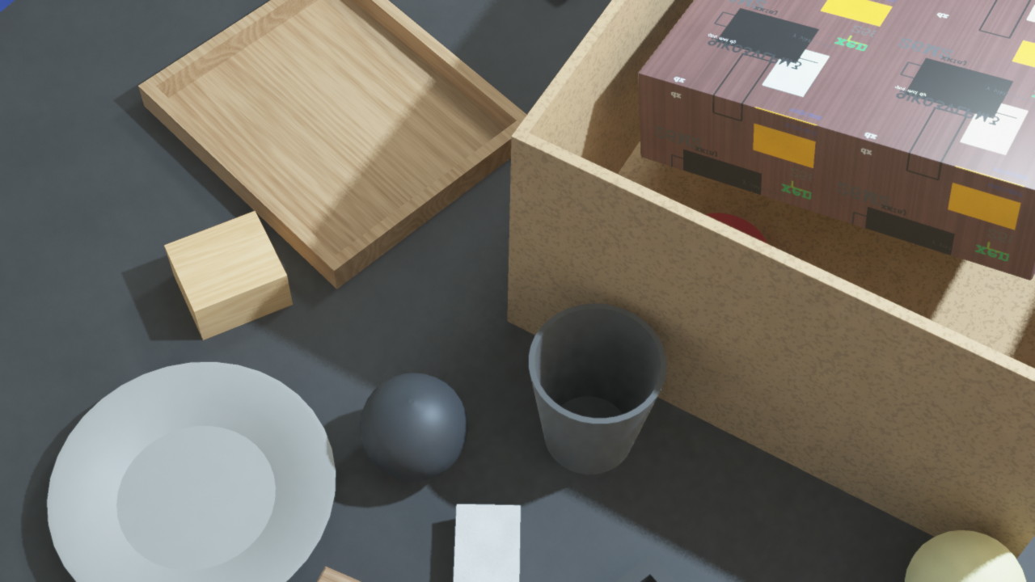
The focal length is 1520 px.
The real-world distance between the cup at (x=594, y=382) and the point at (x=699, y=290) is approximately 11.1 centimeters.
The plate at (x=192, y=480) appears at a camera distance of 80.6 centimeters.
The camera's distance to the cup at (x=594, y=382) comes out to 82.7 centimeters.
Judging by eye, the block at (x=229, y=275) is 84.4 centimeters from the camera.
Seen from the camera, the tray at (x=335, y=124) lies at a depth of 93.7 centimeters.
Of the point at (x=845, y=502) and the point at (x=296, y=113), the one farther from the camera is the point at (x=296, y=113).
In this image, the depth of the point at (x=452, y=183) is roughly 89.5 centimeters.
